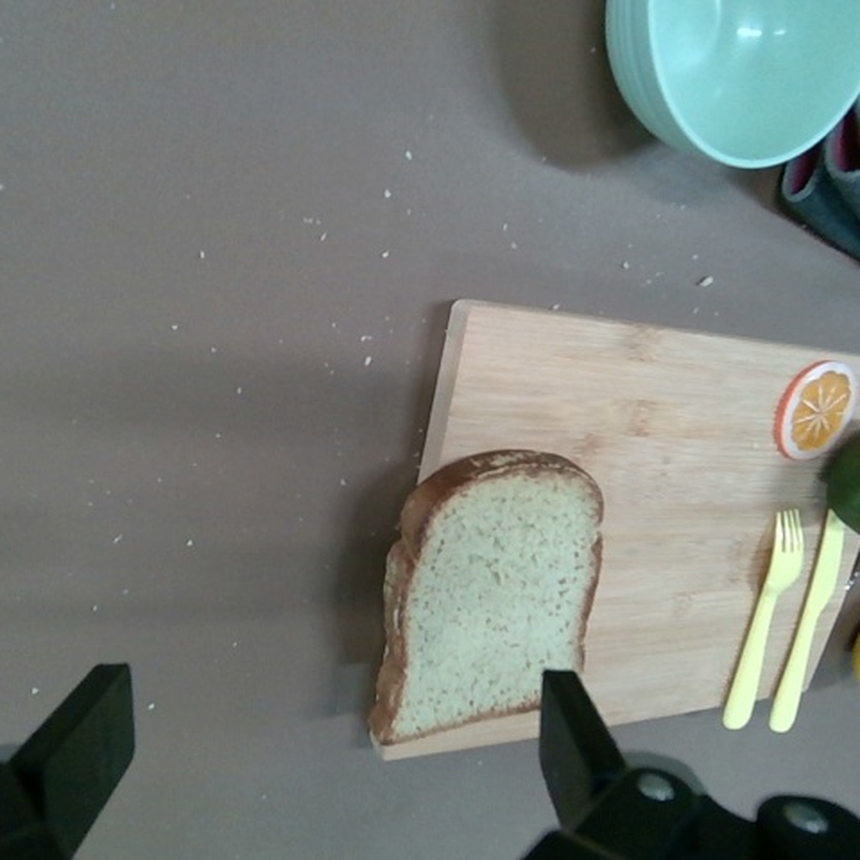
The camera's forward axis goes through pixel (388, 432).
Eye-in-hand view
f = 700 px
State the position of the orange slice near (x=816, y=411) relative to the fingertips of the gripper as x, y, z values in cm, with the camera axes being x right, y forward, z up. (25.0, 22.0, 7.2)
